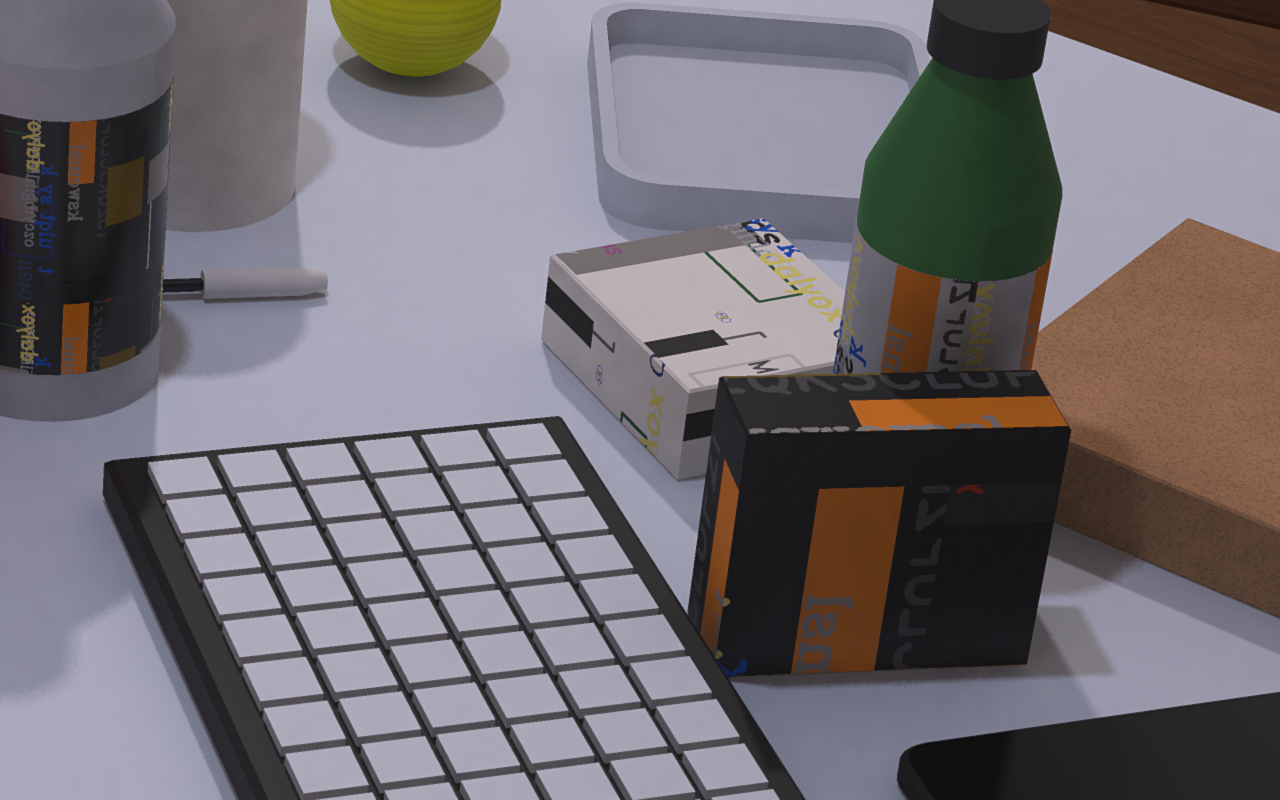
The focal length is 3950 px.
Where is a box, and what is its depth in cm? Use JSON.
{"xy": [876, 520], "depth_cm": 100.2}
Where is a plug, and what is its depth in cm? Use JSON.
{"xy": [251, 282], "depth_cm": 115.6}
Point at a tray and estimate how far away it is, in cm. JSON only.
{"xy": [741, 114], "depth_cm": 129.3}
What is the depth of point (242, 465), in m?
1.050
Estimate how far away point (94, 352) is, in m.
1.084
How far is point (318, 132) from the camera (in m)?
1.257
